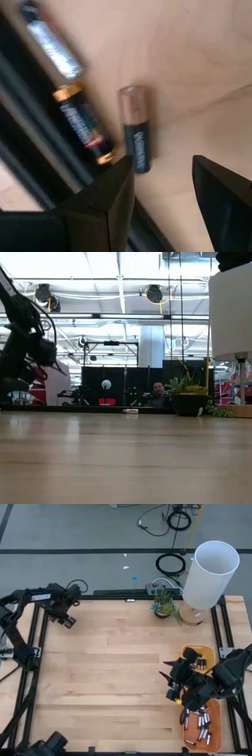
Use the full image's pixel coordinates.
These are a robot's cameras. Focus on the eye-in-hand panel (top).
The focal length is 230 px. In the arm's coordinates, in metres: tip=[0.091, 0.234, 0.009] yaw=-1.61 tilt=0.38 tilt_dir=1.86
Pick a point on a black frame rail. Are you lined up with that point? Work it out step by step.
Black frame rail: at (1, 133)
Spot straight below the gripper: (174, 148)
Gap right in the picture: about -0.115 m
Gap up in the picture: about -0.006 m, ignoring height (the point only appears above the landing spot because of the viewpoint)
Picture right, in the arm's axes = (cos(yaw), sin(yaw)) = (cos(-1.61), sin(-1.61)) = (-0.039, -0.999)
Picture up, in the arm's axes = (-sin(yaw), cos(yaw)) = (0.999, -0.039)
Move = gap right * picture right + gap up * picture up = -0.115 * (-0.039, -0.999) + (-0.006) * (0.999, -0.039) = (-0.002, 0.115) m
Target = tip + move = (0.091, 0.234) + (-0.002, 0.115) = (0.089, 0.349) m
Distance to move = sqrt((-0.002)^2 + 0.115^2) = 0.115 m
Lined up (within 0.02 m)? 0.115 >= 0.02, so no
